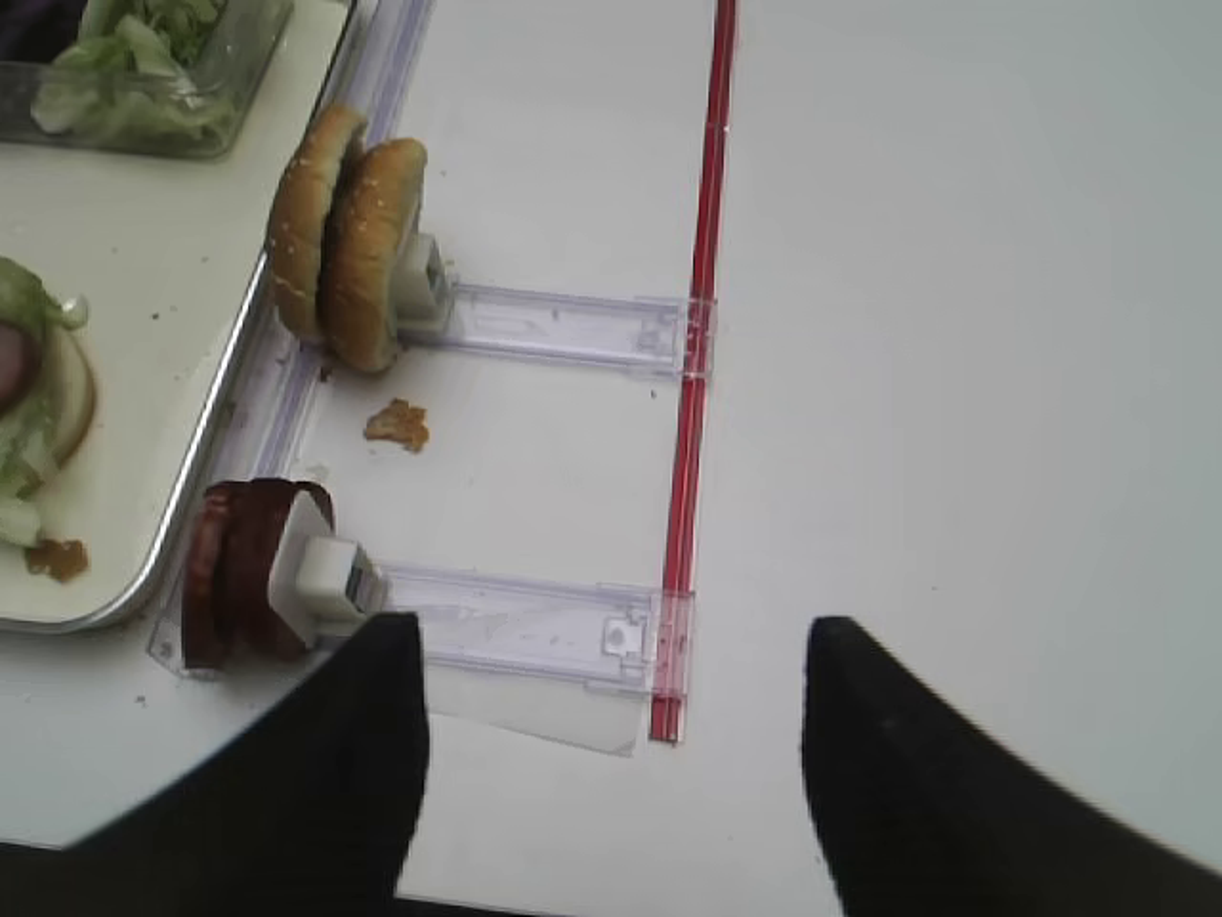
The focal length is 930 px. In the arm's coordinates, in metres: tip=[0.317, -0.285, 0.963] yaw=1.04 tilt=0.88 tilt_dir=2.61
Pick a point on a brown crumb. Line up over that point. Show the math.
Brown crumb: pixel (401, 421)
Where the gripper would land: (614, 843)
Offset right in the picture ≈ -0.086 m
Offset up in the picture ≈ 0.158 m
Picture right, in the arm's axes = (cos(yaw), sin(yaw)) = (cos(1.04), sin(1.04)) = (0.506, 0.862)
Picture up, in the arm's axes = (-sin(yaw), cos(yaw)) = (-0.862, 0.506)
Move = offset right · picture right + offset up · picture up = -0.086 · (0.506, 0.862) + 0.158 · (-0.862, 0.506) = (-0.180, 0.006) m
Target = tip + move = (0.317, -0.285) + (-0.180, 0.006) = (0.137, -0.279) m
Length of the move = √((-0.180)² + 0.006²) = 0.180 m
Lined up to begin with (within 0.02 m)? 0.180 ≥ 0.02, so no
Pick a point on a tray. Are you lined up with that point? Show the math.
Tray: pixel (155, 237)
Where the gripper would land: (614, 843)
Offset right in the picture ≈ -0.205 m
Offset up in the picture ≈ 0.250 m
Picture right, in the arm's axes = (cos(yaw), sin(yaw)) = (cos(1.04), sin(1.04)) = (0.506, 0.862)
Picture up, in the arm's axes = (-sin(yaw), cos(yaw)) = (-0.862, 0.506)
Move = offset right · picture right + offset up · picture up = -0.205 · (0.506, 0.862) + 0.250 · (-0.862, 0.506) = (-0.319, -0.050) m
Target = tip + move = (0.317, -0.285) + (-0.319, -0.050) = (-0.002, -0.335) m
Length of the move = √((-0.319)² + (-0.050)²) = 0.323 m
Lined up (within 0.02 m)? 0.323 ≥ 0.02, so no
